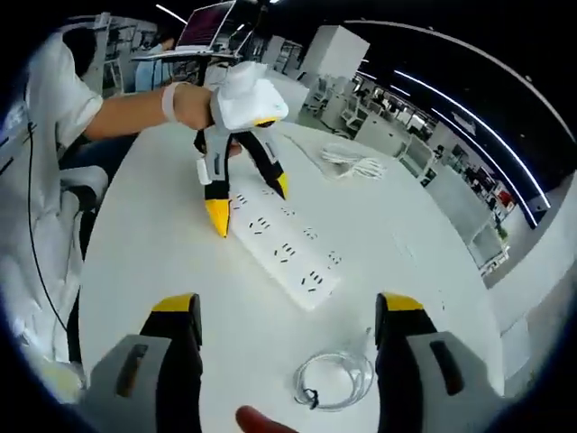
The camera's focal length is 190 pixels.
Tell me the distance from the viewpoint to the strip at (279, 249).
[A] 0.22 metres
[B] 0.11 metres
[A] 0.22 metres
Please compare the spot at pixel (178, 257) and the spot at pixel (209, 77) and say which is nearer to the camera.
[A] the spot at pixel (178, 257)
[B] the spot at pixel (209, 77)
[A] the spot at pixel (178, 257)
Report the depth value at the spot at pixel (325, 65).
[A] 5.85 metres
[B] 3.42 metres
[B] 3.42 metres
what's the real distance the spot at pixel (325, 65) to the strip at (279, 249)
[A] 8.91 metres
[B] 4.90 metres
[B] 4.90 metres
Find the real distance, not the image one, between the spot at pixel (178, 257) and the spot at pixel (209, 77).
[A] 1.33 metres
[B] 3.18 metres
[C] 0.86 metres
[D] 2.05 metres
[D] 2.05 metres
